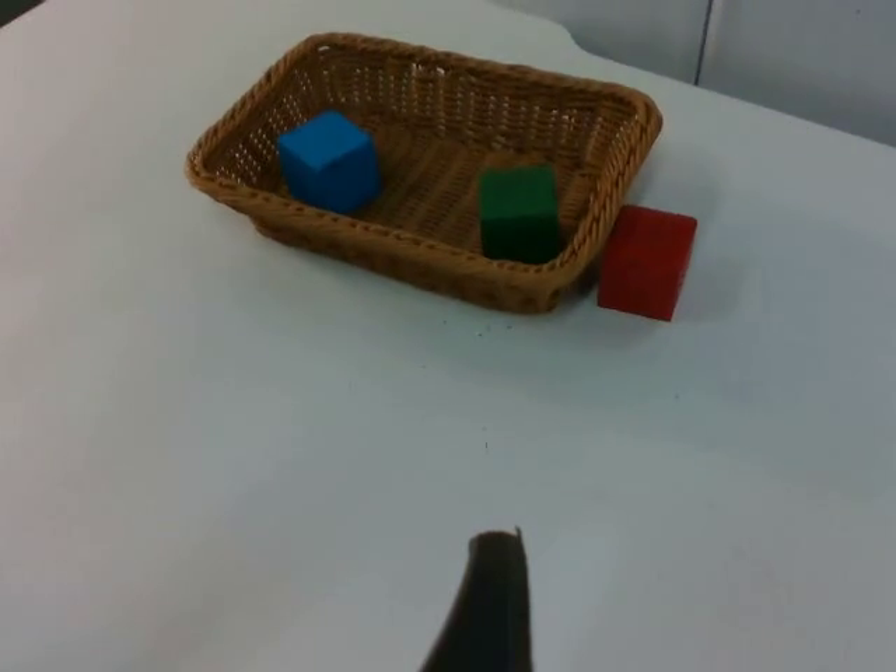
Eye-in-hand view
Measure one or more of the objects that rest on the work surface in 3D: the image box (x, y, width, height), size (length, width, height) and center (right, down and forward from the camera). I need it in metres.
red block: [598, 206, 99, 115], [0.049, 0.048, 0.050], [0.127, -0.043, 0.547] m

